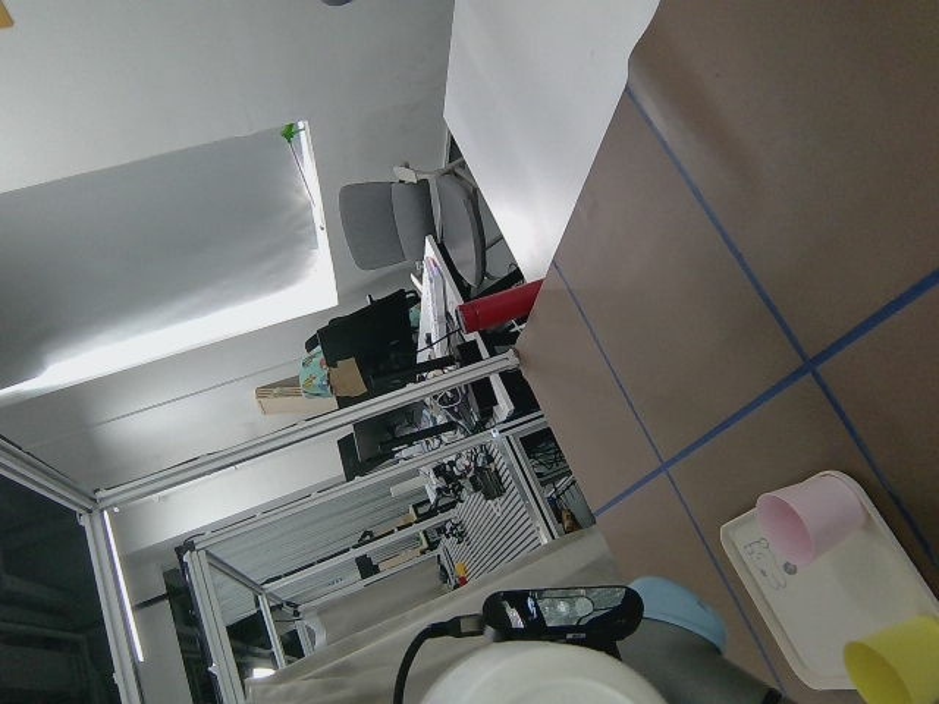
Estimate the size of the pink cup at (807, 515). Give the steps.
Physical size ~ 10.0 cm
Edges: (767, 539), (853, 490)
Size in the image = sqrt((853 - 767)**2 + (539 - 490)**2) = 99 px
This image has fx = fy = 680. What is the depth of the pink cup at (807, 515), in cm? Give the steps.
Distance from the camera = focal length * physical size / size in the image = 680 * 10.0 / 99 = 68.7 cm
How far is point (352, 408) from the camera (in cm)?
145.0
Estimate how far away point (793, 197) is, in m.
0.645
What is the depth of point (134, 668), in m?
1.202
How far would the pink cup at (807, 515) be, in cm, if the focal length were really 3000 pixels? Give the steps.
Distance from the camera = focal length * physical size / size in the image = 3000 * 10.0 / 99 = 303.0 cm
